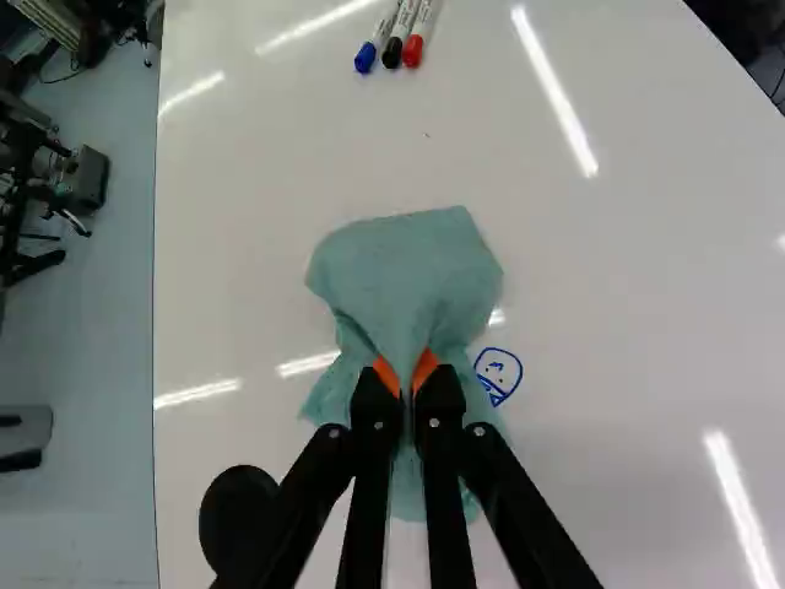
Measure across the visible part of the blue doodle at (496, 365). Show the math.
Physical size ≈ 3.7 cm
Edges: (487, 348), (512, 393)
Apparent size = sqrt((512 - 487)^2 + (393 - 348)^2) = 51 px
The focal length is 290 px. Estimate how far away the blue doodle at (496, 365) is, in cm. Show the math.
Depth = focal length * physical size / apparent size = 290 * 3.7 / 51 = 21.0 cm
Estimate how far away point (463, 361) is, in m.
0.211
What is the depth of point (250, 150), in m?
0.344
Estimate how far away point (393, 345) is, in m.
0.171
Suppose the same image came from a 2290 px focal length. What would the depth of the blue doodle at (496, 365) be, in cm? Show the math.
Depth = focal length * physical size / apparent size = 2290 * 3.7 / 51 = 166.1 cm
